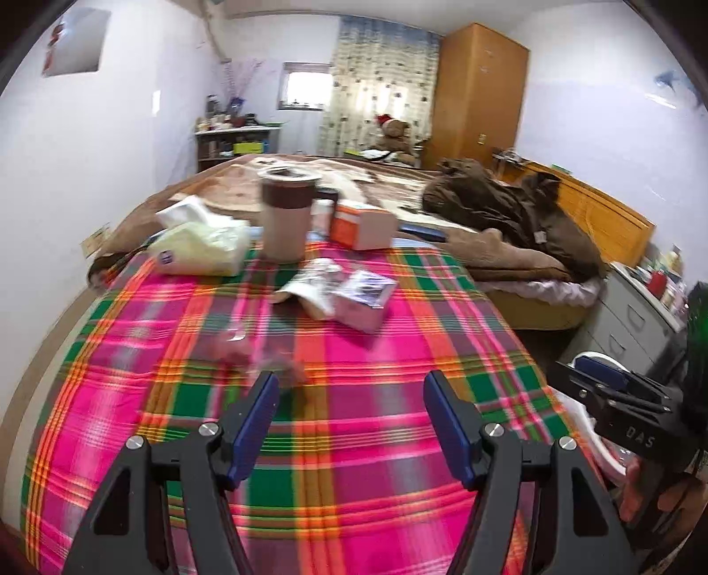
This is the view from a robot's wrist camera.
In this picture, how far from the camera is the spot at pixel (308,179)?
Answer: 32.0 centimetres.
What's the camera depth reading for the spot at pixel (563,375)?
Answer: 13.9 centimetres.
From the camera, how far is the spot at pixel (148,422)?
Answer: 16.5 centimetres.
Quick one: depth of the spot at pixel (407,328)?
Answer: 30.8 centimetres.
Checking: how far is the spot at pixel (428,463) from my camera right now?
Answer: 18.2 centimetres.
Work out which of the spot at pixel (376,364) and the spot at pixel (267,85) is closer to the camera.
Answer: The spot at pixel (376,364).
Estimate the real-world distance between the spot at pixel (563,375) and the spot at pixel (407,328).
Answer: 18.8 centimetres.
